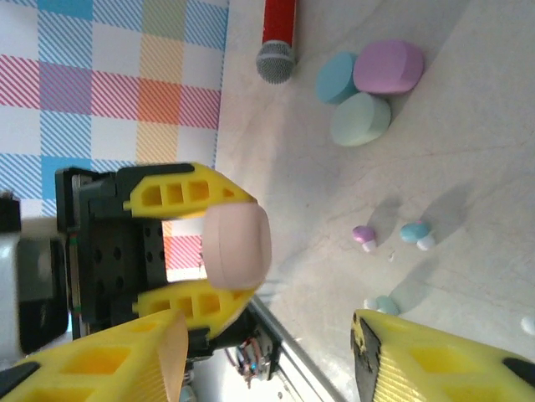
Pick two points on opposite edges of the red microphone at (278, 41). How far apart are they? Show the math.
Actual size ≈ 4.0 cm
Endpoints: (261, 41), (293, 42)
Apparent size = √((293 - 261)² + (42 - 41)²) = 32 px
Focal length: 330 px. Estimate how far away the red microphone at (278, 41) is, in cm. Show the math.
Depth = focal length × actual size / apparent size = 330 × 4.0 / 32 = 41.2 cm
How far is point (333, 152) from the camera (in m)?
0.36
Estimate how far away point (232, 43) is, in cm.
64.0
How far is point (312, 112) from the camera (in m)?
0.39
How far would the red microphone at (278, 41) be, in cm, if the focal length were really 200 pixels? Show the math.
Depth = focal length × actual size / apparent size = 200 × 4.0 / 32 = 25.0 cm
